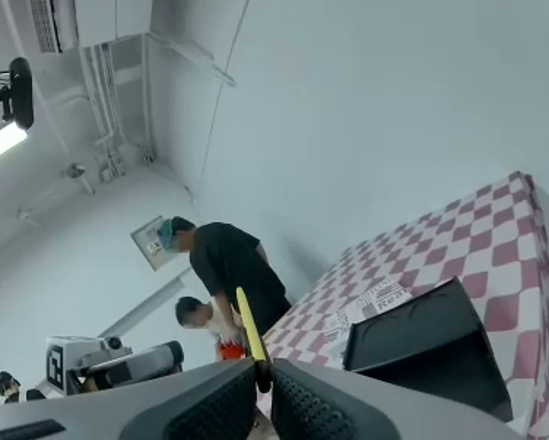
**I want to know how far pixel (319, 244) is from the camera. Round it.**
~1.57 m

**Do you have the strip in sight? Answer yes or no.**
Yes

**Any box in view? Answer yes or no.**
Yes

